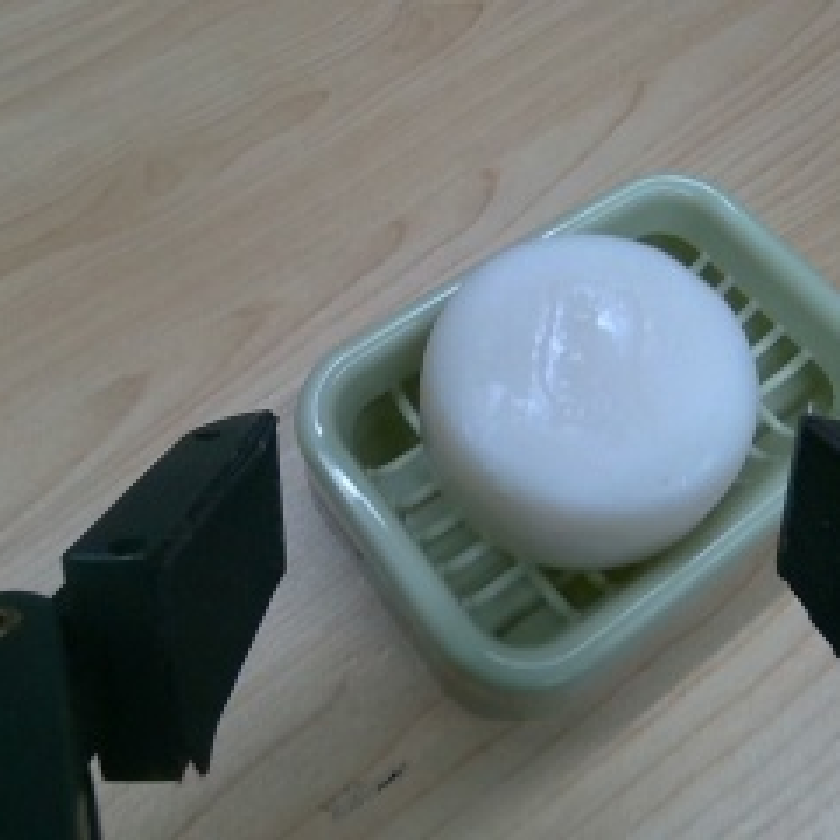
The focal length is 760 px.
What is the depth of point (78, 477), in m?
0.183
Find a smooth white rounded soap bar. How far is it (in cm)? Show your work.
Pixel: (589, 376)
Opposite edges: (464, 280), (699, 515)
Apparent size = √((699 - 464)² + (515 - 280)²) = 332 px
Real size ≈ 6.3 cm
Depth = focal length · real size / apparent size = 760 · 6.3 / 332 = 14.4 cm
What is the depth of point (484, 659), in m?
0.138
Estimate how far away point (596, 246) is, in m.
0.153
